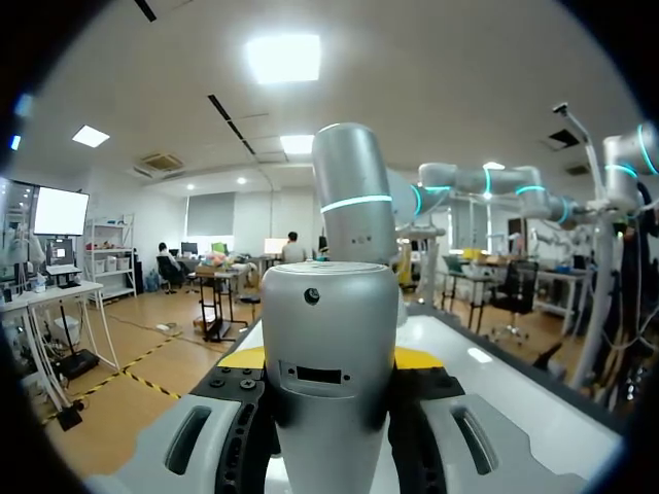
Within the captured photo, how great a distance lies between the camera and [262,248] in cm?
464.6

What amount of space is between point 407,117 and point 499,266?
3051 mm

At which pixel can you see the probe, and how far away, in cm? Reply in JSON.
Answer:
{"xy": [330, 310], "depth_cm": 6.5}

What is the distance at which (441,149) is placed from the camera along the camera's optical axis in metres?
3.012

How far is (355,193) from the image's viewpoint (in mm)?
253

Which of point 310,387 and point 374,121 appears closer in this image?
point 310,387

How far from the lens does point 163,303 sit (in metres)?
2.995

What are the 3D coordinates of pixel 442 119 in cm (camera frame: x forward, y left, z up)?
(216.9, -138.5, 174.1)

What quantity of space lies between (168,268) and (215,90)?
396.5 centimetres

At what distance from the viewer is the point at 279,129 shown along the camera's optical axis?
2.615 meters

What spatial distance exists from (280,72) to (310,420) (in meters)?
2.189

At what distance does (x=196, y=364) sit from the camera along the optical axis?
1.452 m

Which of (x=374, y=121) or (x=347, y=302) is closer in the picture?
(x=347, y=302)

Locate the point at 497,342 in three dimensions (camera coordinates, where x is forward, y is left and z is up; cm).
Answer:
(178.8, -182.1, -97.7)

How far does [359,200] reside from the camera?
25.4cm

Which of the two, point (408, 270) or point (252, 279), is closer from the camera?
point (252, 279)

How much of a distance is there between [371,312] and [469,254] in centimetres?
504.5

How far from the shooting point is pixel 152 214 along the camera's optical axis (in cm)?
376.0
